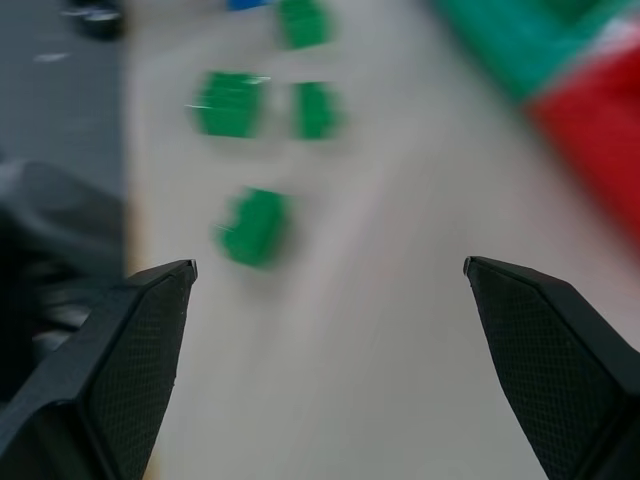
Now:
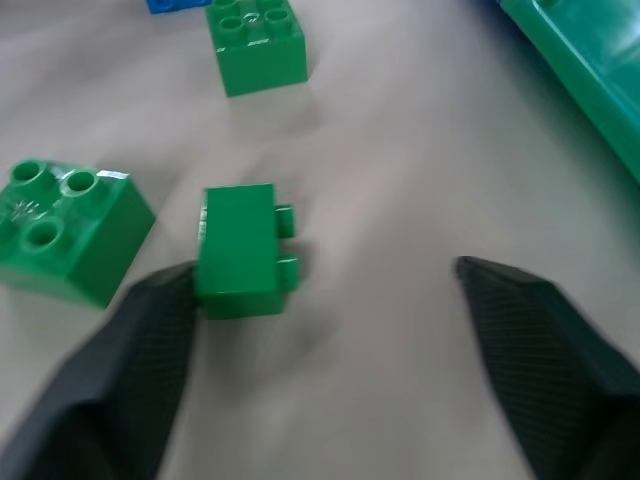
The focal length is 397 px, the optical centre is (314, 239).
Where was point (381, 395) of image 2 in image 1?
[378, 163]
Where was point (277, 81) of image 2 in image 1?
[308, 48]
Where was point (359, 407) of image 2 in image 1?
[370, 168]
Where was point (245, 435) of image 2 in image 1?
[323, 180]
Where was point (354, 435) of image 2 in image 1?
[369, 176]
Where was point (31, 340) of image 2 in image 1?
[213, 160]
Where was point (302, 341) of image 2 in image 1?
[341, 150]
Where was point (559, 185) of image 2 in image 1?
[455, 86]
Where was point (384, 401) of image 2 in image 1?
[380, 165]
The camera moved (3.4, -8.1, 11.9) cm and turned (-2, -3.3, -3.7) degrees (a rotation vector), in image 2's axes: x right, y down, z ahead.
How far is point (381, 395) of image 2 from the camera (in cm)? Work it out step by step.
Same point in image 1: (378, 163)
Lens distortion: small
Corrected for the turn = (378, 163) rotated by (2, 3.3, 3.7) degrees = (408, 153)
Parallax in y = 153 - 395 = -242 px
Pixels from centre = 153 - 239 = -86 px
Depth = (focal length * move down - pixels from centre * move ahead) / parallax = (397 * (-8.1) - (-86) * 11.9) / (-242) = (-3215.7 - (-1023.4)) / (-242) = -2192.3 / (-242) = 9.1 cm
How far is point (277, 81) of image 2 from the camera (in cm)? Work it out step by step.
Same point in image 1: (308, 48)
Lens distortion: small
Corrected for the turn = (308, 48) rotated by (2, 3.3, 3.7) degrees = (344, 31)
Parallax in x = 344 - 277 = 67 px
Pixels from centre = 344 - 314 = 30 px
Depth = (focal length * move right - pixels from centre * move ahead) / parallax = (397 * 3.4 - 30 * 11.9) / 67 = (1349.8 - 357) / 67 = 992.8 / 67 = 14.8 cm
